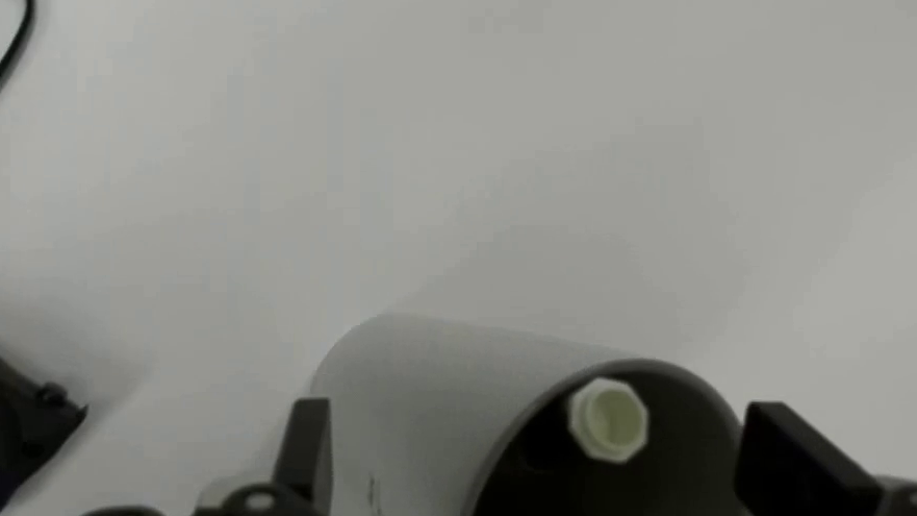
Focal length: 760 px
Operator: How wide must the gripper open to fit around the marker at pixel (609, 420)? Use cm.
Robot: My estimate is 1.6 cm.
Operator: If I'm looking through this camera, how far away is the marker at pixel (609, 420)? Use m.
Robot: About 0.152 m from the camera.
